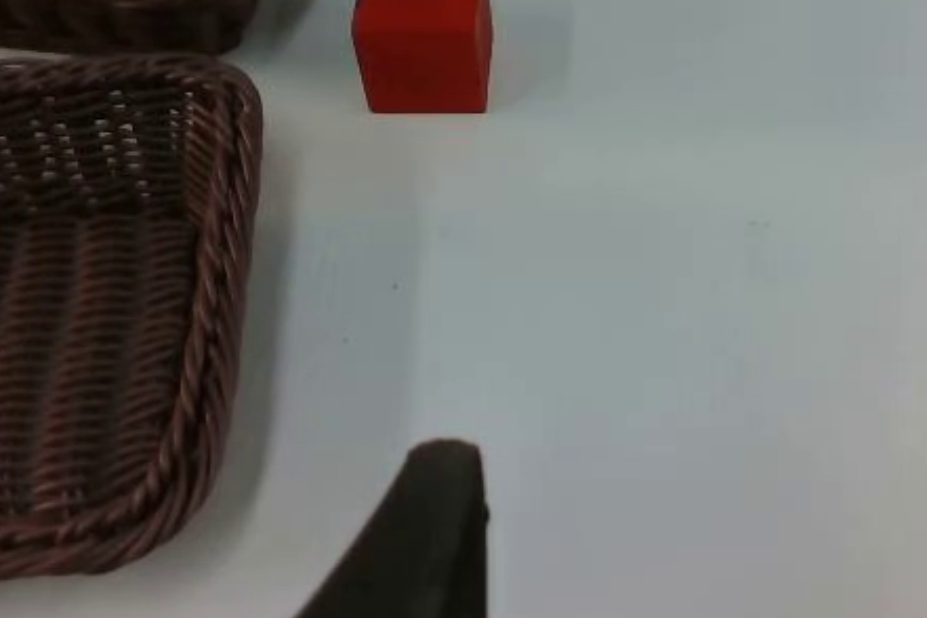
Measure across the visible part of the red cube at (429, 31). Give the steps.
Physical size ≈ 5.4 cm
Endpoints: (354, 31), (490, 31)
Size in pixels = 490 - 354 = 136 px
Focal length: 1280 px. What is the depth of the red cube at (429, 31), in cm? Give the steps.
Depth = focal length × physical size / size in pixels = 1280 × 5.4 / 136 = 50.8 cm
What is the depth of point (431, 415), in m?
0.440
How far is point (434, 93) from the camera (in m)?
0.522
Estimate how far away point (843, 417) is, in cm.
43.0
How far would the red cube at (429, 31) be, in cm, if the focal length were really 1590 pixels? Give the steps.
Depth = focal length × physical size / size in pixels = 1590 × 5.4 / 136 = 63.1 cm
